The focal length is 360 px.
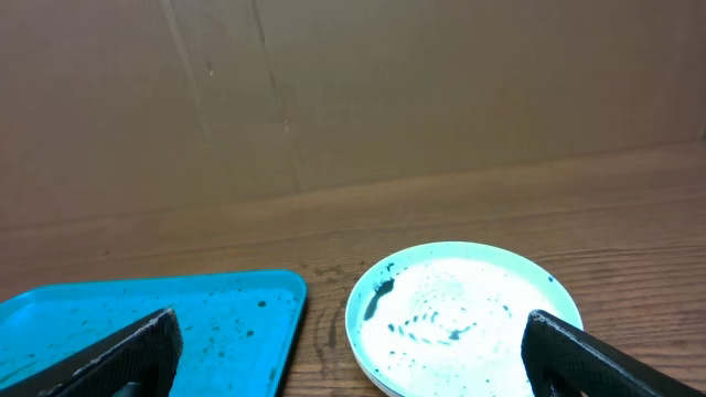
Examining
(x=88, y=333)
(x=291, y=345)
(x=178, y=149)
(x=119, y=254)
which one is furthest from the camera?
(x=178, y=149)

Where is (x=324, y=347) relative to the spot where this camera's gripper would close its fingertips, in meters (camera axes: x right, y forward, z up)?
(-0.022, 0.226, -0.101)

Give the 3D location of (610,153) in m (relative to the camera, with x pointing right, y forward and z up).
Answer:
(0.420, 0.571, 0.070)

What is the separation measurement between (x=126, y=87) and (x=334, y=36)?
36.5cm

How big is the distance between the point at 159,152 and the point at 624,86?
0.775 meters

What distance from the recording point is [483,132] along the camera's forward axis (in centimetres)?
58.2

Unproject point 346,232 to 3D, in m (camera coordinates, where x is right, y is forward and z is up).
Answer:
(-0.004, 0.496, -0.049)

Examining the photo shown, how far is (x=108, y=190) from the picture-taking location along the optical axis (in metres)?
0.688

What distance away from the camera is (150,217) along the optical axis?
66.8cm

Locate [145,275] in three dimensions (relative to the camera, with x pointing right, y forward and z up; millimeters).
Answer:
(-281, 488, -107)

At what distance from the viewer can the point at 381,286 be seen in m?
0.358

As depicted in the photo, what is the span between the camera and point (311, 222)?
541 millimetres

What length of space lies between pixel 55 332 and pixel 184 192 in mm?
320

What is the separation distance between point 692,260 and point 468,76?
0.353 m

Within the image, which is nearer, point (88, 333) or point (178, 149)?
point (88, 333)

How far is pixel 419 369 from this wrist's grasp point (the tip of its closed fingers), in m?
0.207

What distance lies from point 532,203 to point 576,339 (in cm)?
44.8

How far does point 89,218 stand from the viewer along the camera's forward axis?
0.717m

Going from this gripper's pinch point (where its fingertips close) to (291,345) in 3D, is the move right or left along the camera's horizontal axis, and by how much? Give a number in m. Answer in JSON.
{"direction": "left", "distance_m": 0.051}

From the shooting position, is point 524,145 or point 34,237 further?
point 34,237

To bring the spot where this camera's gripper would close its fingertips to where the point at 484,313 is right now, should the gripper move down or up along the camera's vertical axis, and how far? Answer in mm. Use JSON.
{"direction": "down", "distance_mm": 66}

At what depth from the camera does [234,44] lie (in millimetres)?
555

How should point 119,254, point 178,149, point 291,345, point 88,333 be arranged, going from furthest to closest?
point 178,149 → point 119,254 → point 88,333 → point 291,345

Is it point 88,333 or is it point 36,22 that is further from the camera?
point 36,22

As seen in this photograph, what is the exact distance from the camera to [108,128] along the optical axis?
634 millimetres

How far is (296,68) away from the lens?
1.847ft

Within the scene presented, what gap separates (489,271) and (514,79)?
1.120ft
